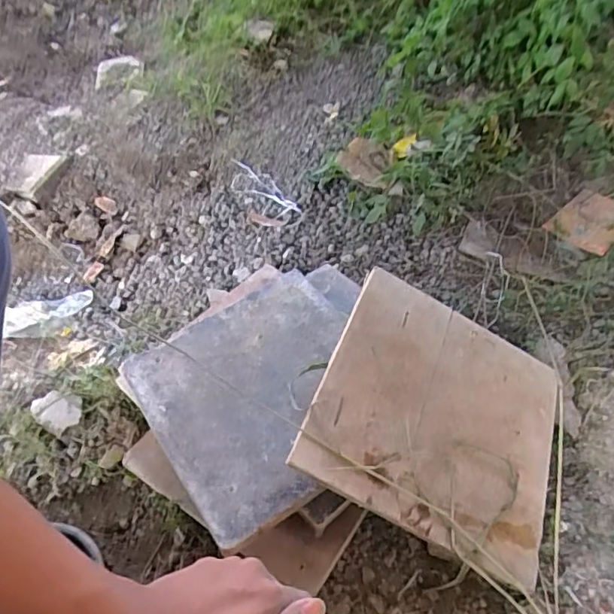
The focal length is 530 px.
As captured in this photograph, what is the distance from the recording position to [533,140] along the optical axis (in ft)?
2.64

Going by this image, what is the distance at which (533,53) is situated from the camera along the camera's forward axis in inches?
33.04

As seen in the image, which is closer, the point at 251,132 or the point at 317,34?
the point at 251,132

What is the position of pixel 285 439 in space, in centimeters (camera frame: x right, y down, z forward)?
(-2.1, 13.2, 53.1)

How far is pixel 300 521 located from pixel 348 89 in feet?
2.65

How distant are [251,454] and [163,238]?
1.441 ft

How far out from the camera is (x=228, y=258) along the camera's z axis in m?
0.80

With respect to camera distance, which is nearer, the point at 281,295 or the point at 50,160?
the point at 281,295

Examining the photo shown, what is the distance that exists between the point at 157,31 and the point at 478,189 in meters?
1.01

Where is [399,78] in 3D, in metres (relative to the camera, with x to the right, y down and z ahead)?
(0.173, -0.428, 0.997)

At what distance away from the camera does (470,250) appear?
74.7cm

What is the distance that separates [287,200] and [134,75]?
49.4 centimetres

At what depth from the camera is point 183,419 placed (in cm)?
55.5

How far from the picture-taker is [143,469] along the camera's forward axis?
1.883 feet

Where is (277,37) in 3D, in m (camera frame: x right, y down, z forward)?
(-0.063, -0.571, 1.126)

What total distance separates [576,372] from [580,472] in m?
0.12

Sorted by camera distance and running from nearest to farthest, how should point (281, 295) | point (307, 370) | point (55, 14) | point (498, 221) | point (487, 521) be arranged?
point (487, 521) < point (307, 370) < point (281, 295) < point (498, 221) < point (55, 14)

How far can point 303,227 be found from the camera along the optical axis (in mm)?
816

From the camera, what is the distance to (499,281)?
711 mm

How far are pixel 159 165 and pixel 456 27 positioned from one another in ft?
1.98

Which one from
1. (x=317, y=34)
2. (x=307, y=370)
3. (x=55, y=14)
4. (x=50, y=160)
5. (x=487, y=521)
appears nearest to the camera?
(x=487, y=521)

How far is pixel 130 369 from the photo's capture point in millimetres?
595

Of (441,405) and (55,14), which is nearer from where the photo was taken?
(441,405)
